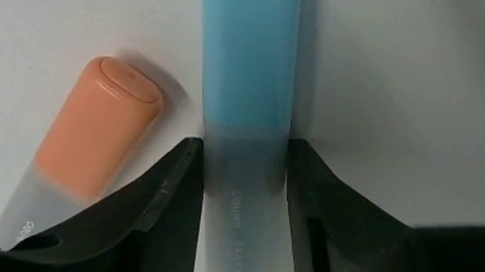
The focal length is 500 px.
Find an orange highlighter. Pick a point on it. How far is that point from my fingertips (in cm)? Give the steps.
Where the fingertips would meet: pixel (245, 151), depth ~ 14.9 cm
Orange highlighter: pixel (114, 102), depth ~ 13.5 cm
Forward = object depth - fingertip depth = 13.5 - 14.9 = -1.4 cm
Right of the fingertips ~ -3.5 cm
Down from the fingertips ~ -1.5 cm
Straight-line distance = sqrt(forward**2 + right**2 + down**2) = sqrt((-1.4)**2 + (-3.5)**2 + (-1.5)**2) = 4.1 cm
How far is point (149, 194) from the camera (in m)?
0.10
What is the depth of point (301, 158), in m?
0.13
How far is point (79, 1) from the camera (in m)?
0.14
